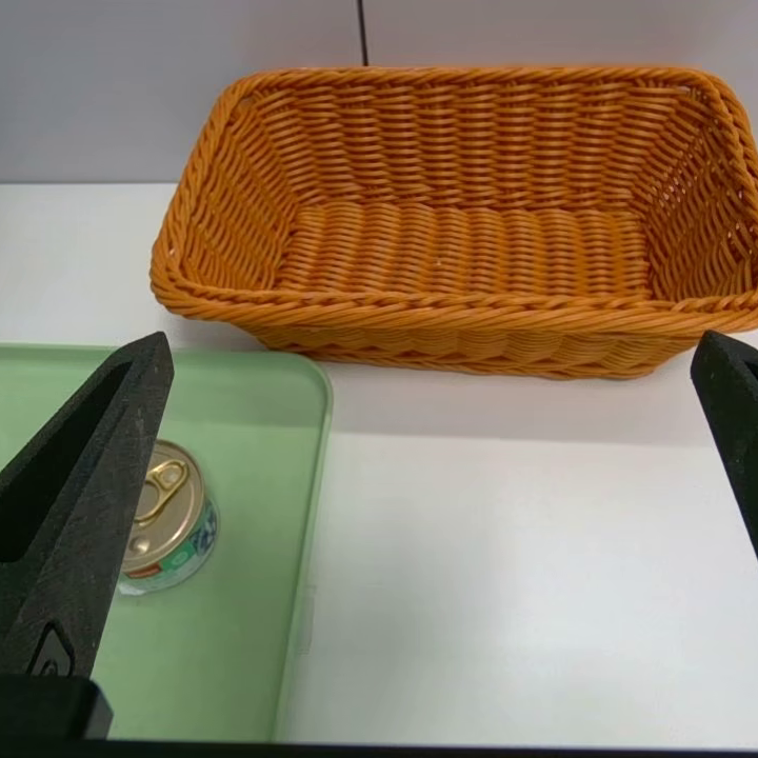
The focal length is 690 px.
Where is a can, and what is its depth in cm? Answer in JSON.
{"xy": [171, 515], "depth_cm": 30.7}
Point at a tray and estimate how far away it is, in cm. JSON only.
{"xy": [238, 590], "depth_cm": 32.0}
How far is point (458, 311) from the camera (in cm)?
29.4
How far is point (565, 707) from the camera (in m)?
0.280
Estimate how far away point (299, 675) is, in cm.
29.7
